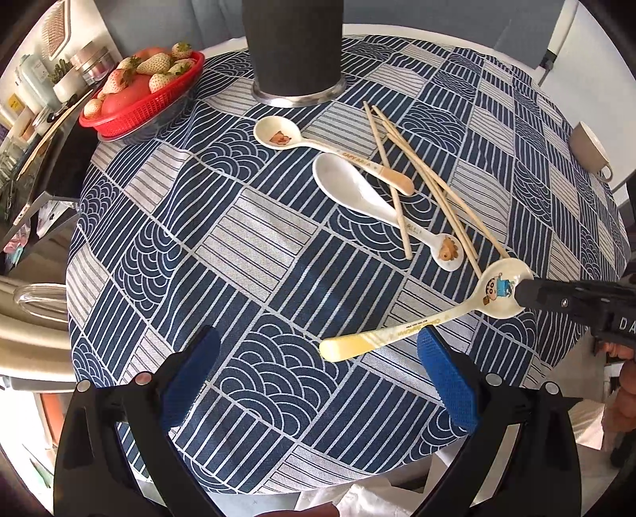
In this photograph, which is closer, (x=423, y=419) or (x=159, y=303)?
(x=423, y=419)

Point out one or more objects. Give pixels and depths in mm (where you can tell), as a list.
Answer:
- blue patterned tablecloth [254, 247]: 182 mm
- cartoon spoon [441, 318]
- chopsticks [429, 183]: 194 mm
- dark utensil holder [296, 48]: 168 mm

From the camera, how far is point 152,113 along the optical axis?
0.597ft

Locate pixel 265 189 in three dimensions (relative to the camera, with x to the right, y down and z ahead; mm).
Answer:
(-43, -58, 197)

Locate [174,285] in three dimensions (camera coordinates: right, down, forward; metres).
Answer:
(-0.114, 0.021, 0.171)

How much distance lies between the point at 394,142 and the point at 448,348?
0.658 ft

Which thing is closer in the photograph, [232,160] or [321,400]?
[321,400]

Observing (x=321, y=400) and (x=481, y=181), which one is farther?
(x=481, y=181)

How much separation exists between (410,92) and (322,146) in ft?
0.58

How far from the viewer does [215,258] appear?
179 mm

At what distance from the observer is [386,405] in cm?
14.4

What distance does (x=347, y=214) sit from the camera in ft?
0.62

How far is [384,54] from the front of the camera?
0.28 m

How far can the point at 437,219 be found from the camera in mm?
188

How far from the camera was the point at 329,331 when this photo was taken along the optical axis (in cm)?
16.1

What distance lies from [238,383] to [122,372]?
0.12 metres

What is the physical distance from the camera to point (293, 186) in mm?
198

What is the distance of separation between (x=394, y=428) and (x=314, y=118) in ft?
0.94
